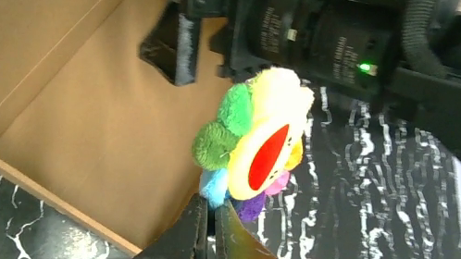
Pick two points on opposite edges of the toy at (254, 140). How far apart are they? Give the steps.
Real size ≈ 5.9 cm
Endpoints: (209, 203), (299, 80)
Apparent size = √((299 - 209)² + (203 - 80)²) = 152 px
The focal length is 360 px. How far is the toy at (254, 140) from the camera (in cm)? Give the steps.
Distance from the camera = focal length × real size / apparent size = 360 × 5.9 / 152 = 14.0 cm
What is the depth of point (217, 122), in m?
0.126
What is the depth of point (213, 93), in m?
0.428
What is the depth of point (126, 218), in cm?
35.5
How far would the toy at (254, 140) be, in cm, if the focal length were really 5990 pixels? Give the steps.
Distance from the camera = focal length × real size / apparent size = 5990 × 5.9 / 152 = 232.5 cm
